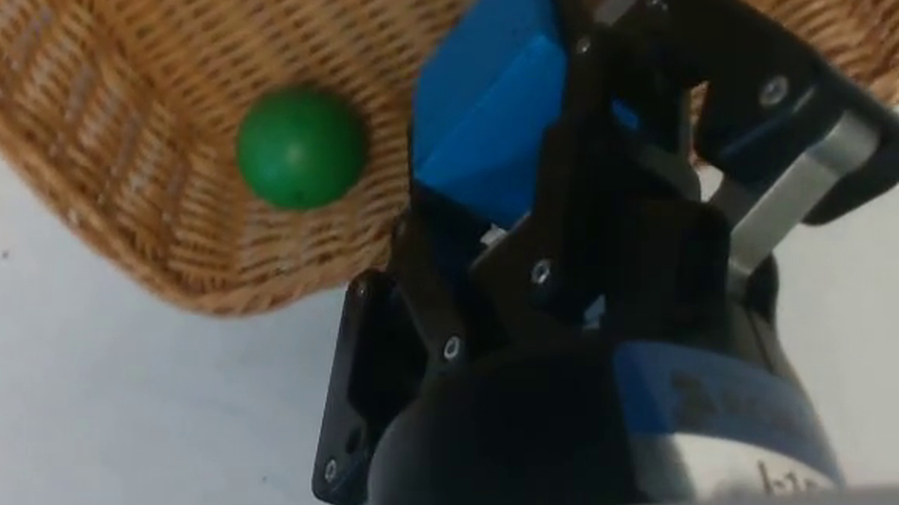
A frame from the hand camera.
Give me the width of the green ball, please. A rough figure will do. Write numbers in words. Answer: Four centimetres
